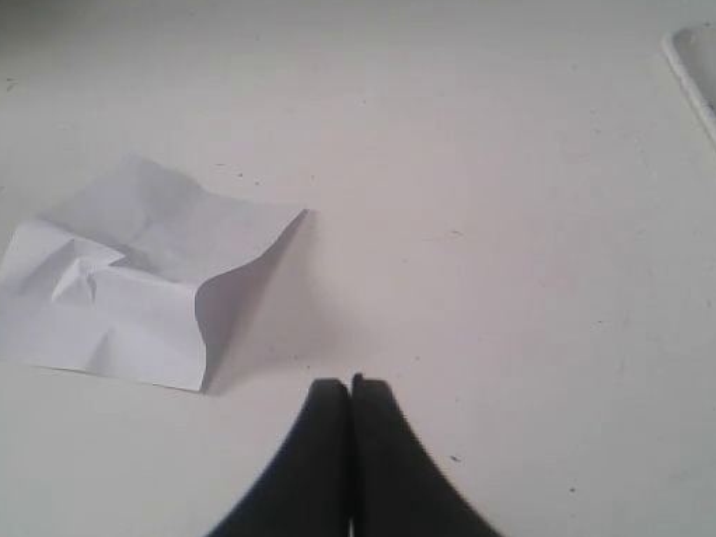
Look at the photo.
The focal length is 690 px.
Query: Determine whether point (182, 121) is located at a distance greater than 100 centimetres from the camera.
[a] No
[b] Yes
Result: [a]
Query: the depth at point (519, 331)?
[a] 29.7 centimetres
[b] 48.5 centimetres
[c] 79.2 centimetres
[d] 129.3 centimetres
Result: [a]
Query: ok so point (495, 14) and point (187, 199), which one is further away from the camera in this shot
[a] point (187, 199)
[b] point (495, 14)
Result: [b]
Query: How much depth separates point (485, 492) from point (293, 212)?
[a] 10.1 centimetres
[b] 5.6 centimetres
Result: [a]
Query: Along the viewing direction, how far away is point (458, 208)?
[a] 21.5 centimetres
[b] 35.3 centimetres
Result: [b]
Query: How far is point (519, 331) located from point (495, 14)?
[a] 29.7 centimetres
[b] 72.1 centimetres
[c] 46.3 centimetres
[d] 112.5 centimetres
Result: [a]
